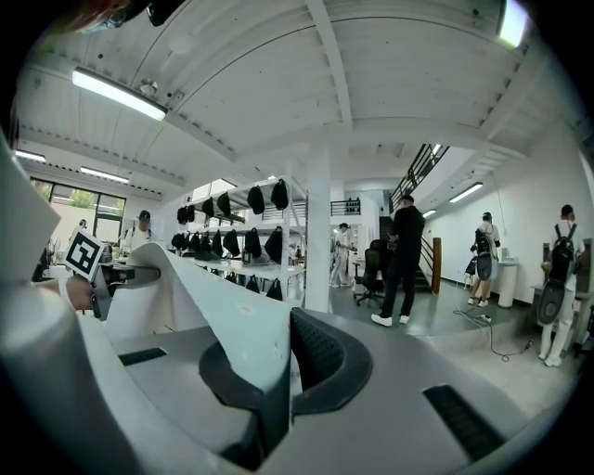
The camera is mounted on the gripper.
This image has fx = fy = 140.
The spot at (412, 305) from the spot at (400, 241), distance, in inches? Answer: About 54.1 inches apart.
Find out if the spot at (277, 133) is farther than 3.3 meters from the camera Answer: No
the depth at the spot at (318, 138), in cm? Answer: It's roughly 156.4 centimeters from the lens.
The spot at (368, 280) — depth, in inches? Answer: Roughly 82.6 inches.
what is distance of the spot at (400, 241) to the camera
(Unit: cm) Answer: That's 151.2 centimeters.
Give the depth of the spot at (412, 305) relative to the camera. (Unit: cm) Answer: 187.2 centimeters from the camera.
